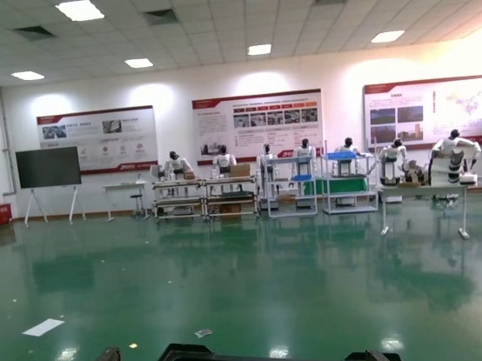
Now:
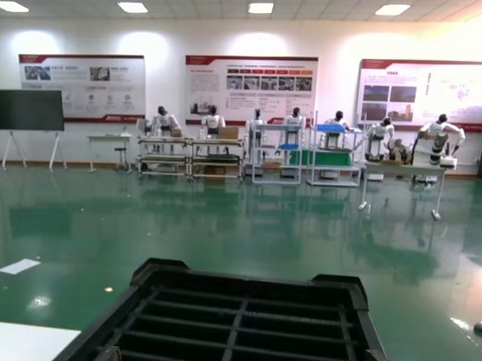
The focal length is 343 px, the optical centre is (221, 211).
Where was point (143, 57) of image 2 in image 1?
[151, 107]
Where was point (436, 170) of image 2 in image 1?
[456, 188]
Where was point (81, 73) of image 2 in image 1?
[94, 128]
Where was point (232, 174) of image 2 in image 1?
[248, 210]
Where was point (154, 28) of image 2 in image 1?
[160, 79]
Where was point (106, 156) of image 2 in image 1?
[123, 204]
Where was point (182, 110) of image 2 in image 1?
[193, 152]
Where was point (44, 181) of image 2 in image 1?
[65, 234]
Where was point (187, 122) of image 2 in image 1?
[199, 163]
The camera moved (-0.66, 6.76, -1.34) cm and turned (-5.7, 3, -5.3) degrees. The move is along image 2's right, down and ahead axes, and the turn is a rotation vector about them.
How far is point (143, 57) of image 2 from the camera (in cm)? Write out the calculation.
Match in image 1: (151, 107)
Lens distortion: small
With the camera's turn undone = (151, 107) rotated by (5.7, -3, 5.3) degrees = (141, 60)
Parallax in y = 60 - 57 = 3 px, too small to triangulate
Depth ≈ 694.8 cm
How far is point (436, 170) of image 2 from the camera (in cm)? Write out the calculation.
Match in image 1: (456, 188)
Lens distortion: small
With the camera's turn undone = (456, 188) rotated by (5.7, -3, 5.3) degrees = (435, 175)
Parallax in y = 175 - 170 = 5 px, too small to triangulate
Depth ≈ 392.0 cm
